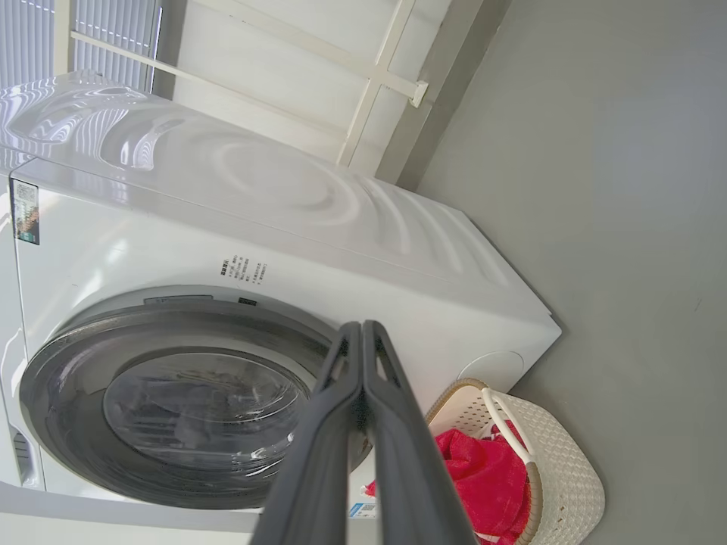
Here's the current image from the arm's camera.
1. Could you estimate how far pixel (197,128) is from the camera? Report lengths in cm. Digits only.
56.8
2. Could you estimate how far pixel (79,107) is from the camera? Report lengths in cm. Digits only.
47.7
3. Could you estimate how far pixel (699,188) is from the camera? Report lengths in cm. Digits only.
44.2
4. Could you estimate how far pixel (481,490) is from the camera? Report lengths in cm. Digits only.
46.5
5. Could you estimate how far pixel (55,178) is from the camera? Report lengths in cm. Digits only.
34.6
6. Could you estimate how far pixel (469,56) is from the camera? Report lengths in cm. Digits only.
101.7
